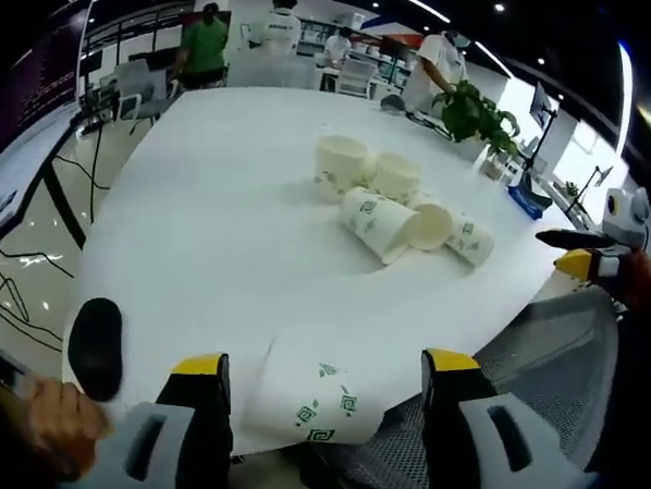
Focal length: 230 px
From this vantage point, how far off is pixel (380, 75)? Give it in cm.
Approximately 319.8 centimetres.
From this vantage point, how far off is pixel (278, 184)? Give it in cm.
Approximately 34.3 centimetres.
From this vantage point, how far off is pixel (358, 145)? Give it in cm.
Approximately 30.6 centimetres.
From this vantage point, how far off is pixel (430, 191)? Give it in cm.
Approximately 44.5 centimetres.
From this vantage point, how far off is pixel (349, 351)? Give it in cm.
Approximately 19.7 centimetres.
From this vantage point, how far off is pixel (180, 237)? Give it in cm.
Approximately 23.9 centimetres.
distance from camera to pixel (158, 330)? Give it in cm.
Approximately 16.4 centimetres.
